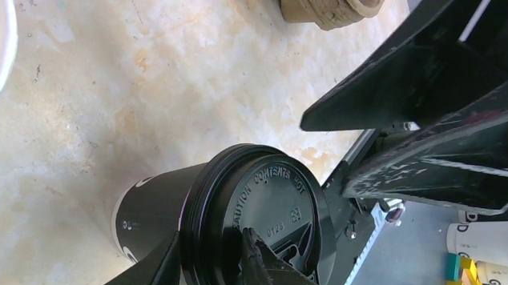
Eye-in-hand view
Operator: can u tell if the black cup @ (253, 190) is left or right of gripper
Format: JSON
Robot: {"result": "right"}
